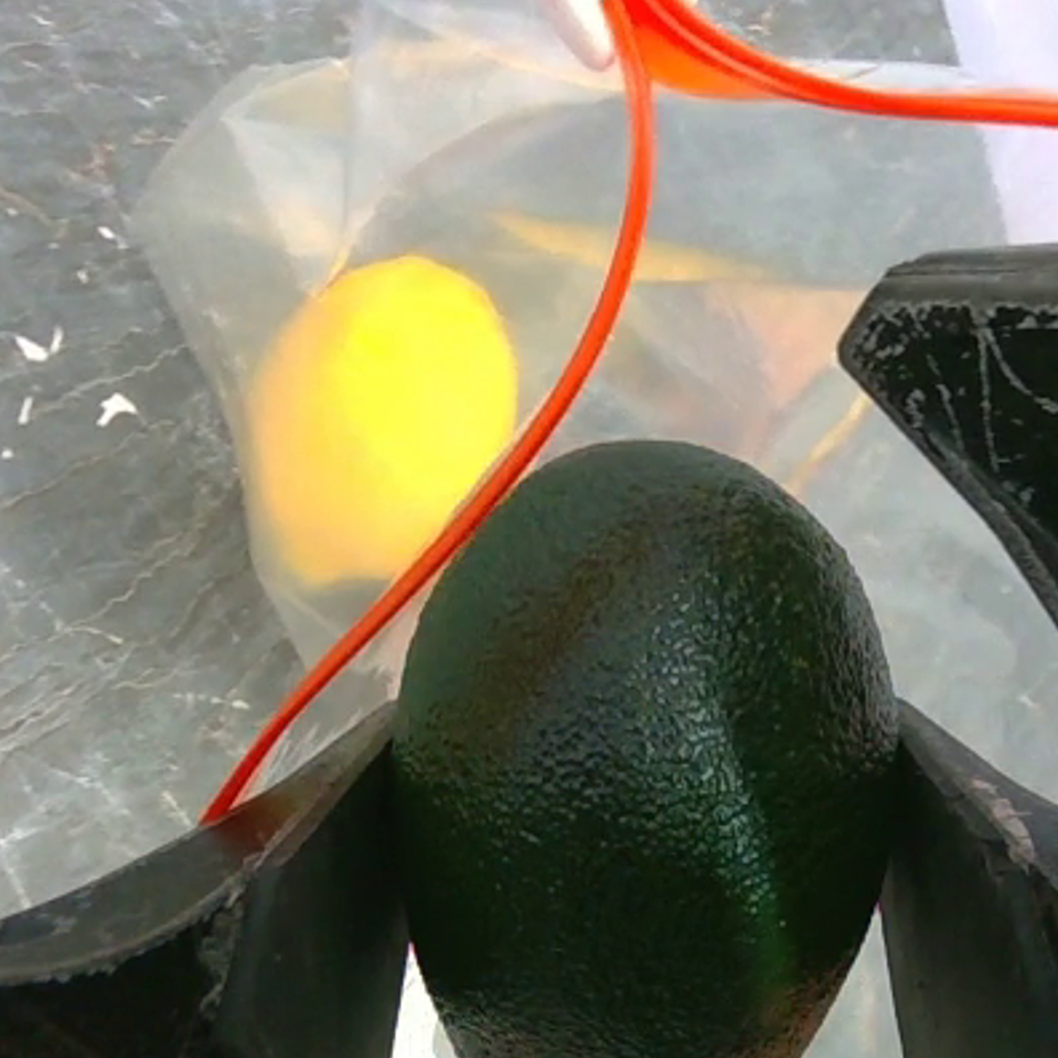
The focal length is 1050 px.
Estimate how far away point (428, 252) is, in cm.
36.4
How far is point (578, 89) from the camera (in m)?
0.414
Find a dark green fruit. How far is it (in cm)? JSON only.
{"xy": [642, 749], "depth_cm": 10.5}
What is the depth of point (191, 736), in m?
0.296
